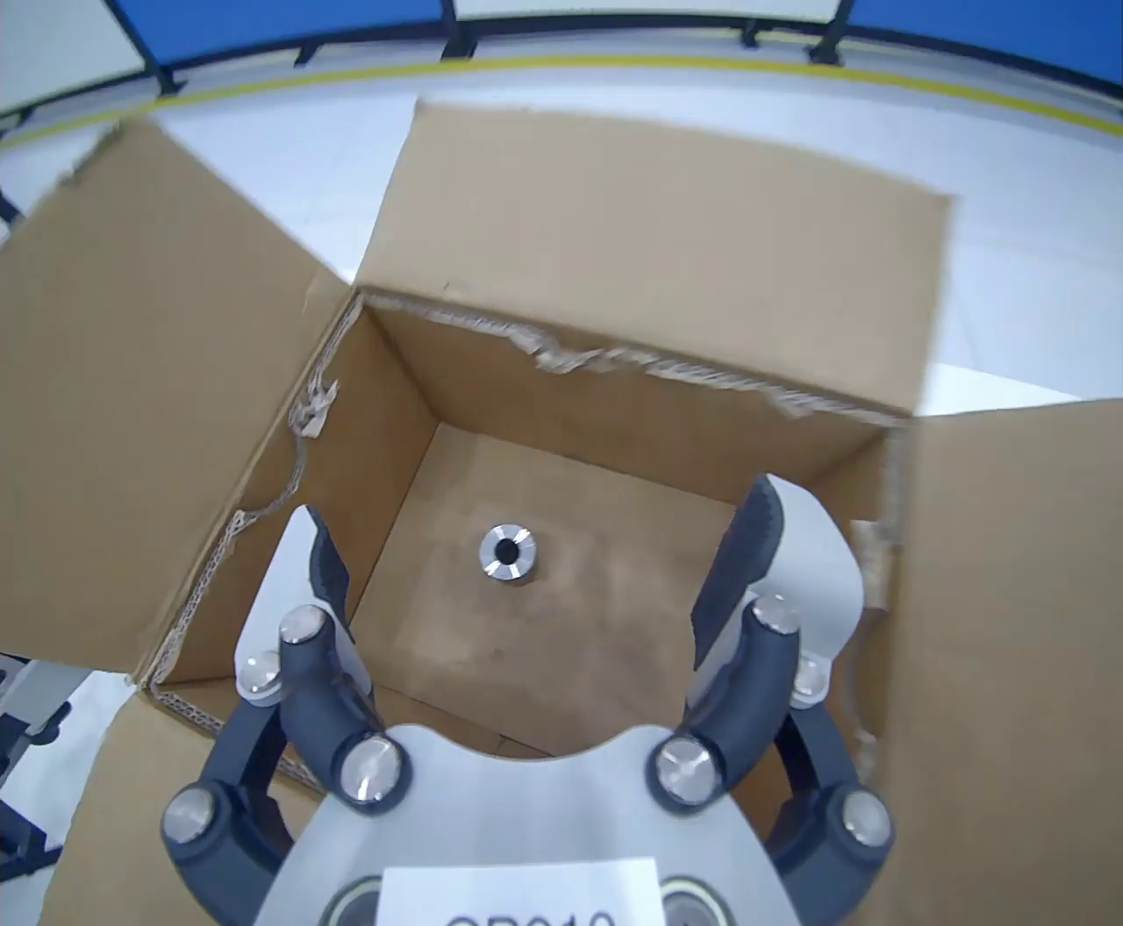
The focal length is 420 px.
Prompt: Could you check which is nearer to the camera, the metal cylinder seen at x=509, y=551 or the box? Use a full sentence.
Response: Between the metal cylinder seen at x=509, y=551 and the box, the one closer to the camera is the box.

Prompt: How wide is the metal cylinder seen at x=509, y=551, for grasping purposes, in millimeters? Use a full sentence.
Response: The metal cylinder seen at x=509, y=551 is roughly 39 mm across.

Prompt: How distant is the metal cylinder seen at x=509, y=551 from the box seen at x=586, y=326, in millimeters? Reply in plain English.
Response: Straight-line distance, the box seen at x=586, y=326 to the metal cylinder seen at x=509, y=551: 167 mm.

